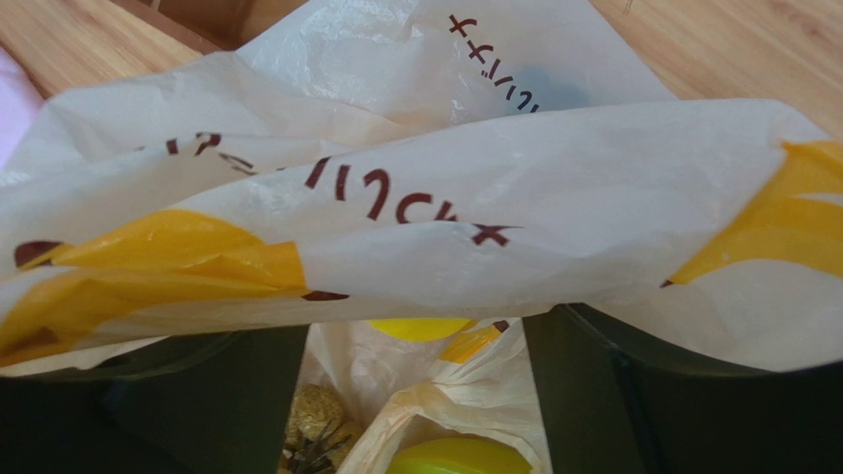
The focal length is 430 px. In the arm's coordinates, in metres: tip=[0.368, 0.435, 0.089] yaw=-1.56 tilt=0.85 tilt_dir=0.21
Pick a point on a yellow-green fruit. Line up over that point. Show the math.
Yellow-green fruit: at (452, 455)
Spot straight below the gripper: (414, 284)
Offset right in the picture ≈ 0.007 m
Offset up in the picture ≈ -0.087 m
Picture right, in the arm's axes = (cos(yaw), sin(yaw)) = (cos(-1.56), sin(-1.56)) = (0.011, -1.000)
Picture up, in the arm's axes = (-sin(yaw), cos(yaw)) = (1.000, 0.011)
Move = offset right * picture right + offset up * picture up = 0.007 * (0.011, -1.000) + (-0.087) * (1.000, 0.011) = (-0.087, -0.008) m
New position = tip + move = (0.368, 0.435) + (-0.087, -0.008) = (0.281, 0.427) m
Distance to move = sqrt((-0.087)^2 + (-0.008)^2) = 0.087 m
Lined up to begin with (within 0.02 m)? 0.087 >= 0.02, so no
